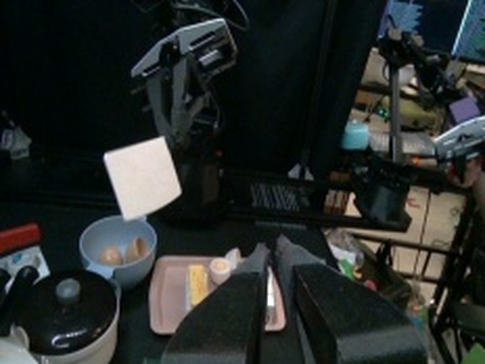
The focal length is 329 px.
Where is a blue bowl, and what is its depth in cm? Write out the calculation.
Location: (117, 250)
Edge pixels: (86, 229), (153, 264)
Span in the image = sqrt((153 - 86)^2 + (264 - 229)^2) = 76 px
Real span: about 10.7 cm
Depth = focal length * real span / span in the image = 329 * 10.7 / 76 = 46.3 cm
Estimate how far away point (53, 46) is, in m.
0.618
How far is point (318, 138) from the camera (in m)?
0.712
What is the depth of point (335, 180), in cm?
74.8
